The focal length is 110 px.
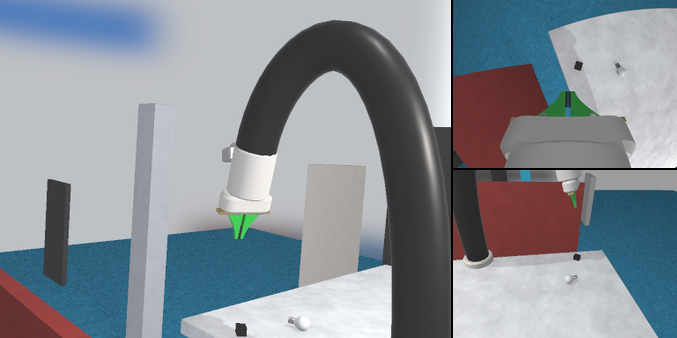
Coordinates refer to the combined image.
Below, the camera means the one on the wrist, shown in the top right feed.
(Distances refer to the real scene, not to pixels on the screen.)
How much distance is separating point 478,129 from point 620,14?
61.0cm

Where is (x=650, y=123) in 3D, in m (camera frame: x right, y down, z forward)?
(0.335, 0.152, 0.342)

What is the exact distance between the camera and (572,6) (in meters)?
1.099

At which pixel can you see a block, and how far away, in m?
(578,65), 0.288 m

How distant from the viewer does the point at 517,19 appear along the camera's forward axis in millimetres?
1130

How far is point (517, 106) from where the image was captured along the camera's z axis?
0.666m

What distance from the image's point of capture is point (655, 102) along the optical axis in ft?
1.066

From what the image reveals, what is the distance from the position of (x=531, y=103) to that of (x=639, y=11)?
35.59 inches

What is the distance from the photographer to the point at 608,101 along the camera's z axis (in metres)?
0.323

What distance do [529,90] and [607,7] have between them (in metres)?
1.269

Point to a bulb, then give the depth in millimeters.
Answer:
[620, 70], 282 millimeters

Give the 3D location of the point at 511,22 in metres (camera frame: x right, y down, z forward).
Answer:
(-0.639, -0.739, 1.137)

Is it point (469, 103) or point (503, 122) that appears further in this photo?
point (503, 122)

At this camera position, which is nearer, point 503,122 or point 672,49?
point 672,49

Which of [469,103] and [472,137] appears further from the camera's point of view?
[469,103]

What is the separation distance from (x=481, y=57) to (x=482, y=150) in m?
1.380

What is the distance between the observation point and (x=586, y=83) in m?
0.313

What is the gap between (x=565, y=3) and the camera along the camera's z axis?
109.3 cm

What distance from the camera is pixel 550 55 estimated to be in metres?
1.220
